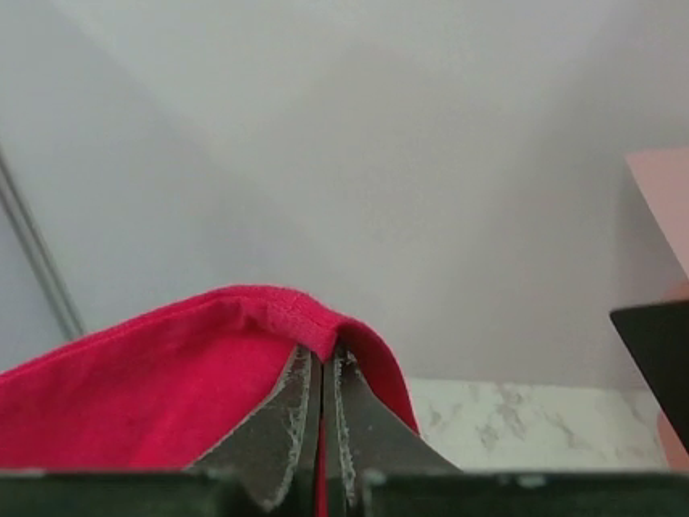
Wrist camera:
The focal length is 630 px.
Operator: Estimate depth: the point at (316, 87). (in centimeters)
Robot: 78.7 centimeters
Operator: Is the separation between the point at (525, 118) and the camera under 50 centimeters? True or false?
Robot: false
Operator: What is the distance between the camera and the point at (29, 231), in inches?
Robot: 42.1 inches
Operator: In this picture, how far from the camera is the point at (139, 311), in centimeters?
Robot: 110.0 centimeters
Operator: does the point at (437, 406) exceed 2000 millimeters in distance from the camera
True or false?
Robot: false
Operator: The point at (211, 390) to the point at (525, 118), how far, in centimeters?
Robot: 62.6 centimeters
